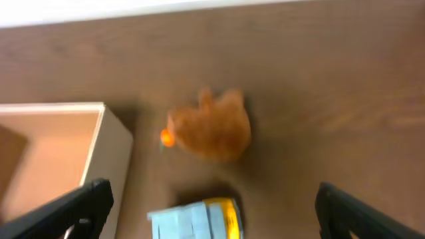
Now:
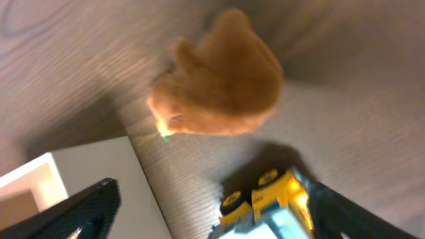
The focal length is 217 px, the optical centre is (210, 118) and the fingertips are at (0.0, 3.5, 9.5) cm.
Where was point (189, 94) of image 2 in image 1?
[197, 119]
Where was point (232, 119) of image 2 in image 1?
[212, 143]
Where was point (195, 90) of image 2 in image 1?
[201, 119]
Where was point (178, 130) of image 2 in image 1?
[178, 137]
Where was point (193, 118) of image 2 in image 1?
[191, 133]
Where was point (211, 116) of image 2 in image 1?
[202, 137]
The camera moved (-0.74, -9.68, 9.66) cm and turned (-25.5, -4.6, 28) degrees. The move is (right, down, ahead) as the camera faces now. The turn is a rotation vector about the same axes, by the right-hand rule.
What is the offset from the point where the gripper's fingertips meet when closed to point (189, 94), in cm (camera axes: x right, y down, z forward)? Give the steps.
Match in image 1: (197, 119)
Lens distortion: small
With the camera's turn undone = (197, 119) rotated by (25.5, 4.6, -28) degrees = (191, 23)
Parallax in y = 23 - 94 = -71 px
Pixels from centre = 23 - 118 = -95 px
Depth = (focal length * move down - pixels from centre * move ahead) / parallax = (217 * (-9.68) - (-95) * 9.66) / (-71) = (-2100.56 - (-917.7)) / (-71) = -1182.86 / (-71) = 16.7 cm
Right of the camera = (x - centre x) * depth / focal length = (189 - 210) * 16.7 / 217 = -1.6 cm
Down from the camera = (y - centre y) * depth / focal length = (94 - 118) * 16.7 / 217 = -1.8 cm
Offset = (right, down, depth) - fingertips = (-1.6, -1.8, 16.7) - (0.0, 3.5, 9.5) = (-1.6, -5.3, 7.2) cm
Would closing now pinch that exact spot? no
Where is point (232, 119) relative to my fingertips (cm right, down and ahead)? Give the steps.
Match in image 1: (212, 143)
Lens distortion: small
With the camera's turn undone = (212, 143) rotated by (25.5, 4.6, -28) degrees = (217, 39)
Parallax in y = 39 - 119 = -80 px
Pixels from centre = 39 - 118 = -79 px
Depth = (focal length * move down - pixels from centre * move ahead) / parallax = (217 * (-9.68) - (-79) * 9.66) / (-80) = (-2100.56 - (-763.14)) / (-80) = -1337.42 / (-80) = 16.7 cm
Right of the camera = (x - centre x) * depth / focal length = (232 - 210) * 16.7 / 217 = 1.7 cm
Down from the camera = (y - centre y) * depth / focal length = (119 - 118) * 16.7 / 217 = 0.1 cm
Offset = (right, down, depth) - fingertips = (1.7, 0.1, 16.7) - (0.0, 3.5, 9.5) = (1.7, -3.4, 7.2) cm
Would closing now pinch that exact spot? no
